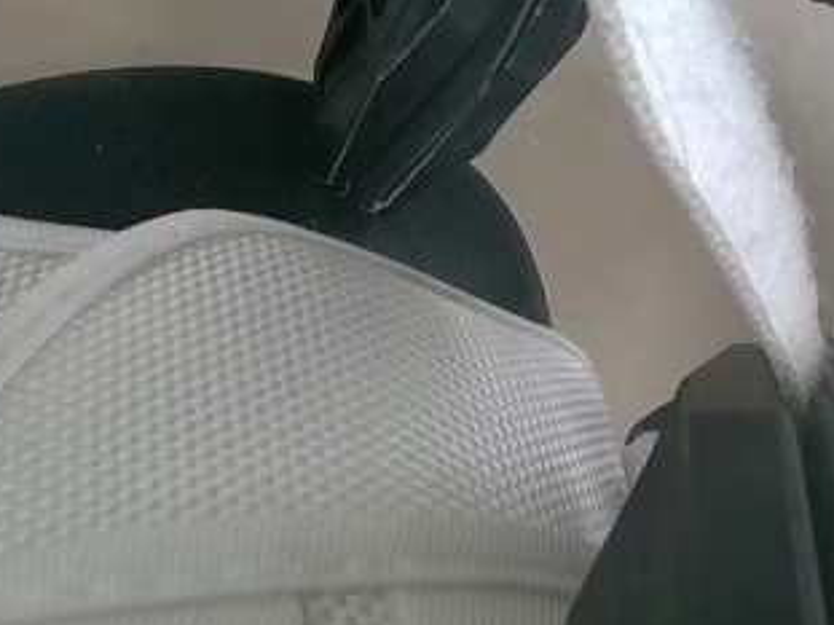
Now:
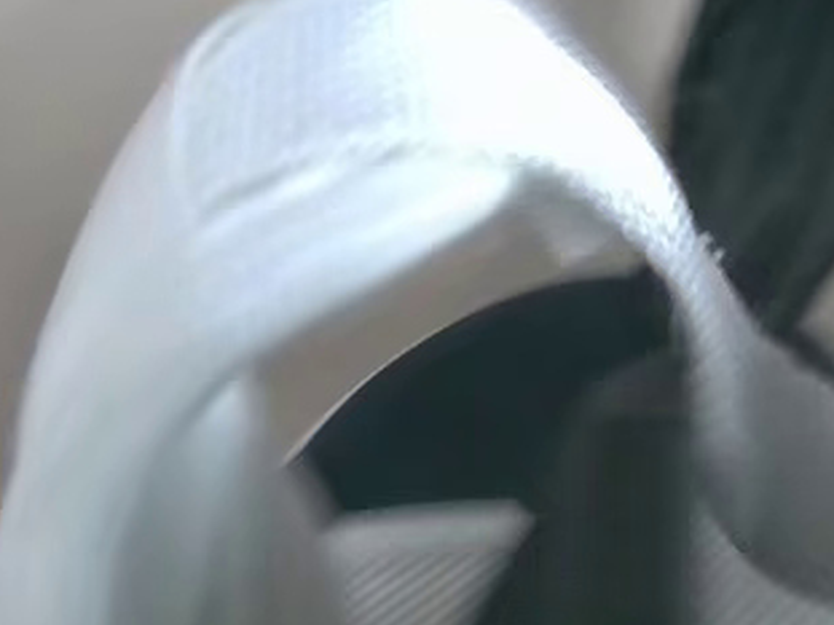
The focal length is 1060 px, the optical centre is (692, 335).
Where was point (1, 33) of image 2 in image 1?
out of view
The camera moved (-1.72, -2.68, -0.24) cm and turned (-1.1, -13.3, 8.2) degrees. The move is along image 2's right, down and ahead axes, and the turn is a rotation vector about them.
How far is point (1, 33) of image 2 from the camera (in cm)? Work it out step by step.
Match in image 1: out of view, so can't triangulate
Estimated depth ~ 16.6 cm
